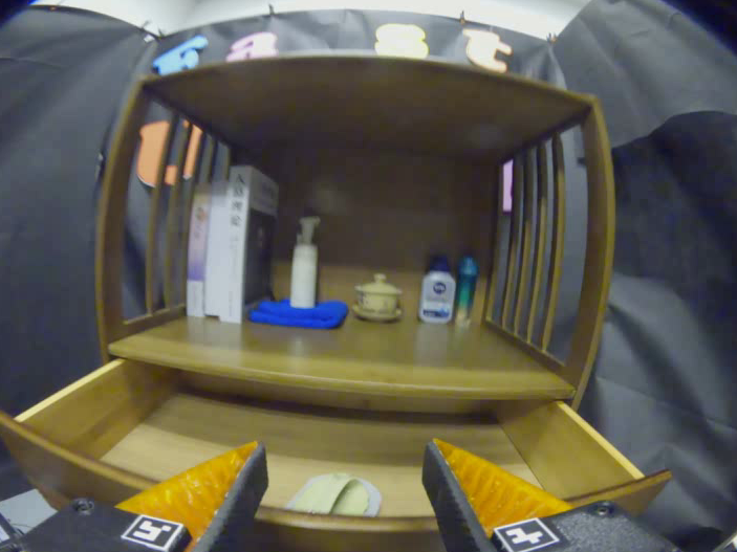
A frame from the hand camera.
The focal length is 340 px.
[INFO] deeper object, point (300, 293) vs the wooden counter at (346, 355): point (300, 293)
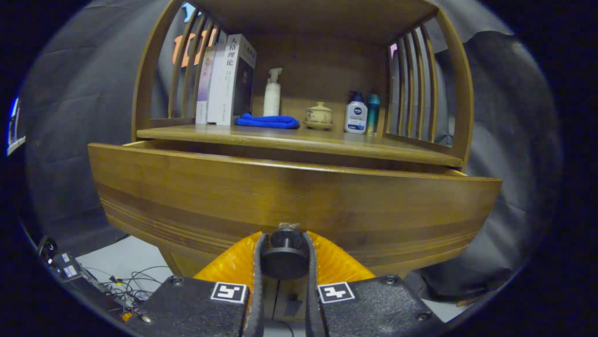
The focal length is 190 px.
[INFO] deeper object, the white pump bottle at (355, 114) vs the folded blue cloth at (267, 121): white pump bottle
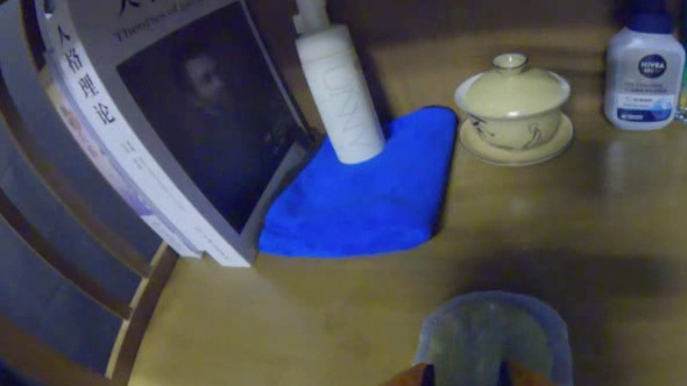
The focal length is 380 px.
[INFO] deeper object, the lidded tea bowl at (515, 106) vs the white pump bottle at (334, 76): white pump bottle
